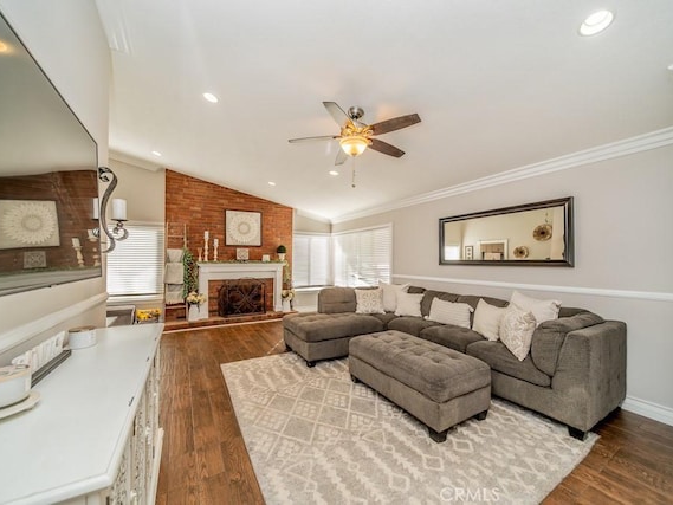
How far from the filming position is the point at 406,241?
16.6ft

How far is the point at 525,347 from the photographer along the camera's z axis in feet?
8.04

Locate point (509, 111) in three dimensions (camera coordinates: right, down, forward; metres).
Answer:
(1.46, -1.19, 2.49)

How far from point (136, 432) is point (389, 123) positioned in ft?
7.57

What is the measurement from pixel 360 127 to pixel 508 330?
218 cm

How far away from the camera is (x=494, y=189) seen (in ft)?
12.0

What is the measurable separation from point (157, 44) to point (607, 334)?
168 inches

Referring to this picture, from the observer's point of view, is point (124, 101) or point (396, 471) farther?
point (124, 101)

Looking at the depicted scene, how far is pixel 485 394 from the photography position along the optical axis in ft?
7.60

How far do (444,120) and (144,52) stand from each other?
2730 millimetres

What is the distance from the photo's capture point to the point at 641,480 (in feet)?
5.79

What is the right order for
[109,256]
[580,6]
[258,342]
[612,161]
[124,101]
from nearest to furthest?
1. [580,6]
2. [612,161]
3. [124,101]
4. [258,342]
5. [109,256]

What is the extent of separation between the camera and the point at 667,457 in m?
1.97

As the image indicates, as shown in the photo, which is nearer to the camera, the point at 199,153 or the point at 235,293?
the point at 199,153

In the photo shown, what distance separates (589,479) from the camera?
1767 mm

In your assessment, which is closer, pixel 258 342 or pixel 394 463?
pixel 394 463

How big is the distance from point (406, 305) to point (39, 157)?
3.88 metres

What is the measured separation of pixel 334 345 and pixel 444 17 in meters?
3.22

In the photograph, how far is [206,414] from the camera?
97.6 inches

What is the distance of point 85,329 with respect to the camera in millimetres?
1513

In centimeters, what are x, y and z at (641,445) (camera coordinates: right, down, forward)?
(216, 137, 209)

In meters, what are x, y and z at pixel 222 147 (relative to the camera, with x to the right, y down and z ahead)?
(-1.63, -1.51, 4.19)

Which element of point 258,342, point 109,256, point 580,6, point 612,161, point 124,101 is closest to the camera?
point 580,6
